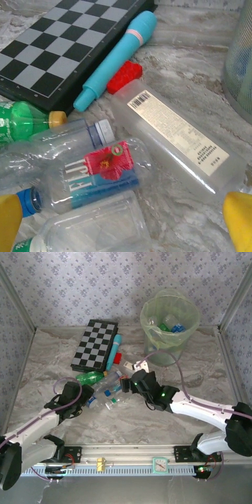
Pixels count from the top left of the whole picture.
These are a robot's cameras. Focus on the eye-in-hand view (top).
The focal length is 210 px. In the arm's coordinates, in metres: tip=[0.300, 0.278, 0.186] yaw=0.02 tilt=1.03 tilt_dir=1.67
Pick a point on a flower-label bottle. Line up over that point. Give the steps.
Flower-label bottle: pixel (99, 173)
Going straight down, the gripper lands at: (142, 237)
Gap right in the picture ≈ -0.040 m
Gap up in the picture ≈ 0.059 m
Picture right, in the arm's axes = (cos(yaw), sin(yaw)) = (cos(0.02), sin(0.02)) = (1.000, 0.020)
Picture up, in the arm's axes = (-sin(yaw), cos(yaw)) = (-0.020, 1.000)
Move = gap right × picture right + gap up × picture up = -0.040 × (1.000, 0.020) + 0.059 × (-0.020, 1.000) = (-0.041, 0.058) m
Target = tip + move = (0.300, 0.278) + (-0.041, 0.058) = (0.259, 0.336) m
Distance to move = √((-0.041)² + 0.058²) = 0.071 m
Already lined up (within 0.02 m)? 0.071 ≥ 0.02, so no
